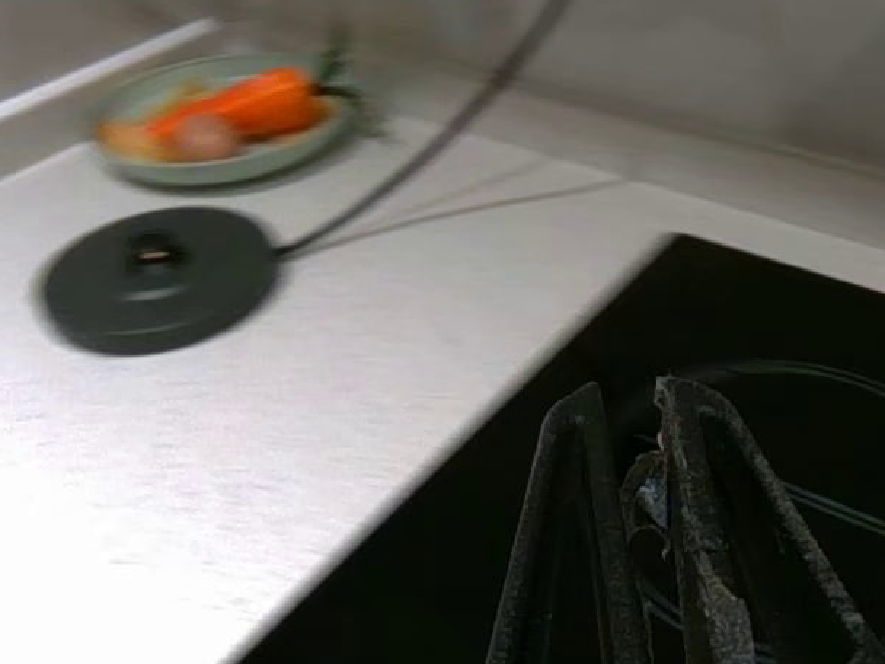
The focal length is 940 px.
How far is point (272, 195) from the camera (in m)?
0.637
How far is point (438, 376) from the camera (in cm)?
50.9
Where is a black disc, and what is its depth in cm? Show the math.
Position in the image: (163, 277)
Edge pixels: (48, 314), (273, 246)
Apparent size = √((273 - 48)² + (314 - 246)²) = 235 px
Real size ≈ 13.2 cm
Depth = focal length · real size / apparent size = 940 · 13.2 / 235 = 52.8 cm
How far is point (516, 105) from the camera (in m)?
0.702
